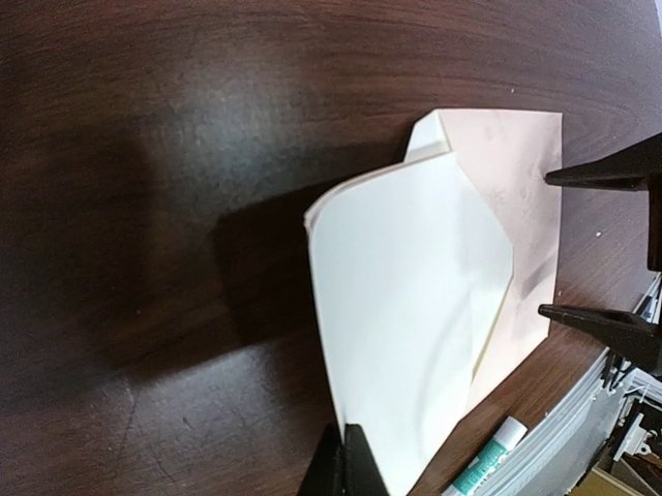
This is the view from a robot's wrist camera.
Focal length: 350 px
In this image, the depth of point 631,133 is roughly twenty-five centimetres.
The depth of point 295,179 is eleven centimetres.
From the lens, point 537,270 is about twenty centimetres away.
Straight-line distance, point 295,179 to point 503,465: thirty-two centimetres.
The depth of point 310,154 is eleven centimetres.
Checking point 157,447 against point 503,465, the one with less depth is point 157,447.
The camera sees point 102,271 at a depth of nine centimetres.
